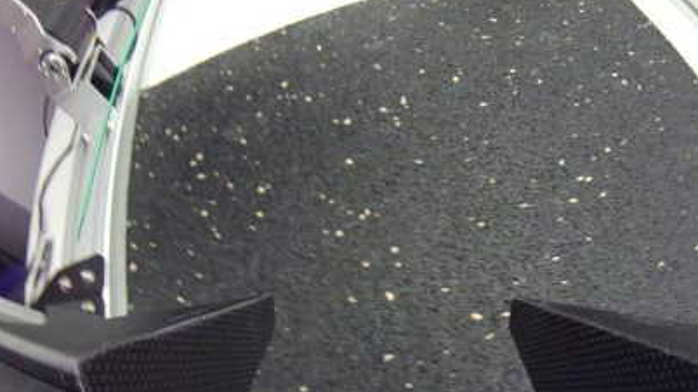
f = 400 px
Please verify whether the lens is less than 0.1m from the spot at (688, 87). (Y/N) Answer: N.
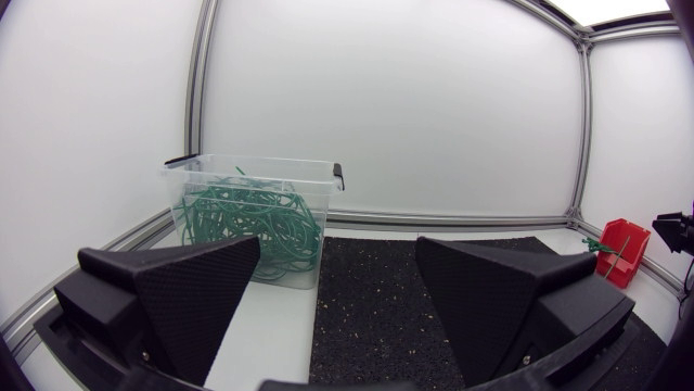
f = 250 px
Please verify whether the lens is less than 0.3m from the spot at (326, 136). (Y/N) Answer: N.
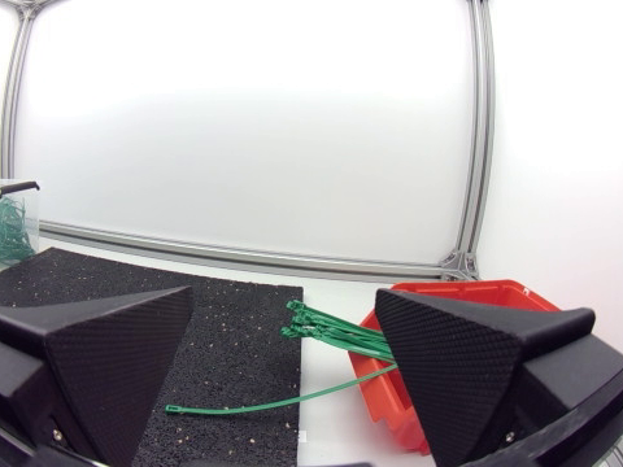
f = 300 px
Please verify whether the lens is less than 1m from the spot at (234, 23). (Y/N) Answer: Y.
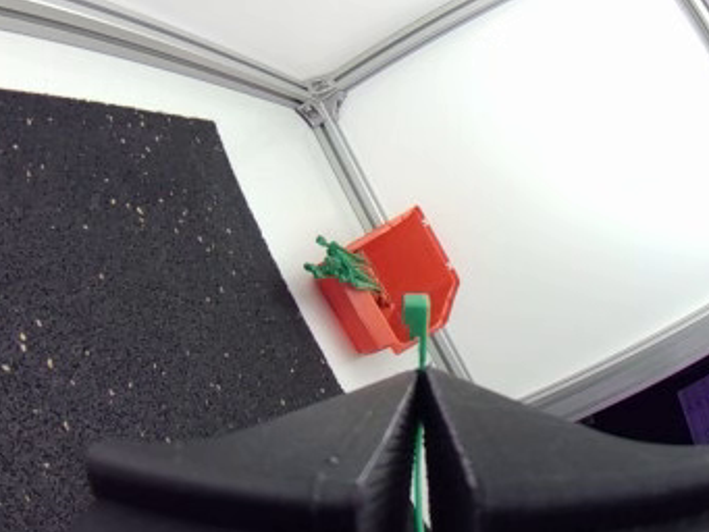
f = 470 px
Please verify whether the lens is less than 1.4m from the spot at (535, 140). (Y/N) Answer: Y.
